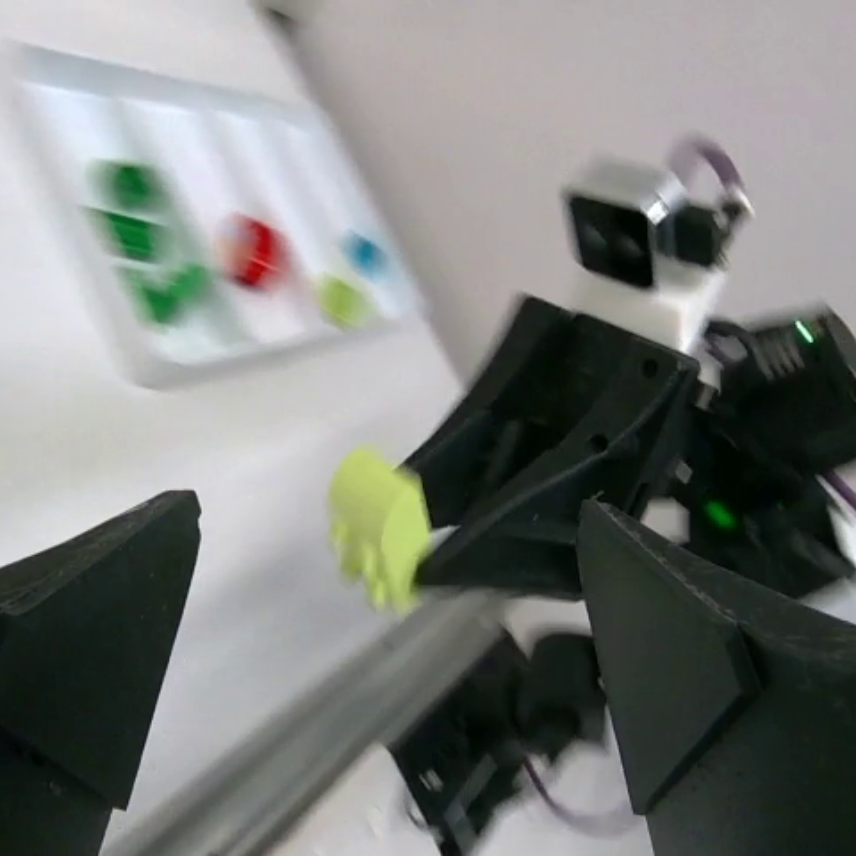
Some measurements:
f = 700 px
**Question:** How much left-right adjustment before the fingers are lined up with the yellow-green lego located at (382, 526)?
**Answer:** 0.3 cm left.

